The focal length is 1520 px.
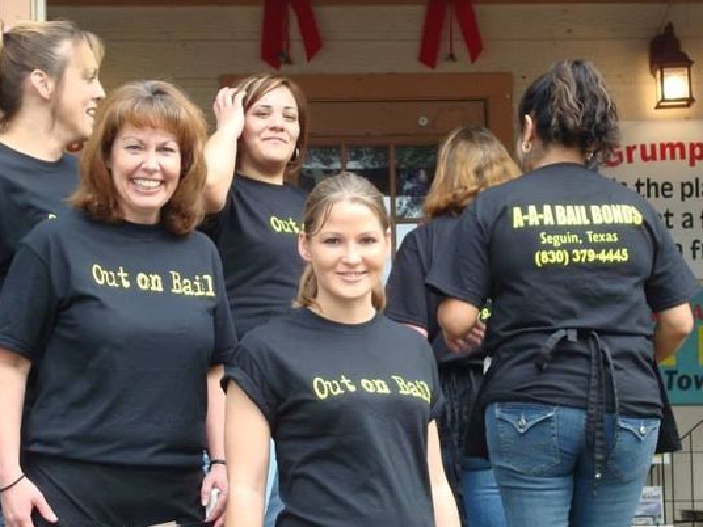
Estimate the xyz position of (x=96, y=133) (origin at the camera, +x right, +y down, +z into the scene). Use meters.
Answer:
(-0.52, -0.27, 3.12)

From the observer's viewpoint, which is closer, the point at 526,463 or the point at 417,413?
the point at 417,413

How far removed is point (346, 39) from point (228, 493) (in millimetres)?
4367

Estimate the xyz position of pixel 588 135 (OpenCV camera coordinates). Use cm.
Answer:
(58, -31, 373)

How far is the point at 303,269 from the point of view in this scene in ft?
12.4

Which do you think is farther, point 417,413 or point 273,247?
point 273,247

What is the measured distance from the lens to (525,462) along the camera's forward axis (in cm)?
355

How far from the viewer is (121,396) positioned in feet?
9.77

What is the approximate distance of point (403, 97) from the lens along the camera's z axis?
7066 mm

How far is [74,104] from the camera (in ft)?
11.3

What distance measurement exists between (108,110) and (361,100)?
4.01 m

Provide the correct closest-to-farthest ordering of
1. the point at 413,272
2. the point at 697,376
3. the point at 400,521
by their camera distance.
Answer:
the point at 400,521 < the point at 413,272 < the point at 697,376

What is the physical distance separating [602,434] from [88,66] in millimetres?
1456

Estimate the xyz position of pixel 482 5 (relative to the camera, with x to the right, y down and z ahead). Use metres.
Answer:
(0.61, -1.21, 7.08)

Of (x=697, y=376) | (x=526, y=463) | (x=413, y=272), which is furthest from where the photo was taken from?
(x=697, y=376)

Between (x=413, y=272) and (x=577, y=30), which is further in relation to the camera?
(x=577, y=30)

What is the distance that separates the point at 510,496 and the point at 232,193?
3.36ft

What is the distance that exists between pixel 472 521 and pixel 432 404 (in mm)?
1295

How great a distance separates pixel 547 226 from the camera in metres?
3.63

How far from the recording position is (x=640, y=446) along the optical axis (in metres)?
3.57

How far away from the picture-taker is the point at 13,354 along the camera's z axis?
9.83 ft

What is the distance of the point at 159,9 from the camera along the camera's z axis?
7.05 meters

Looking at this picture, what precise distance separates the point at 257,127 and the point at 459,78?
327 centimetres
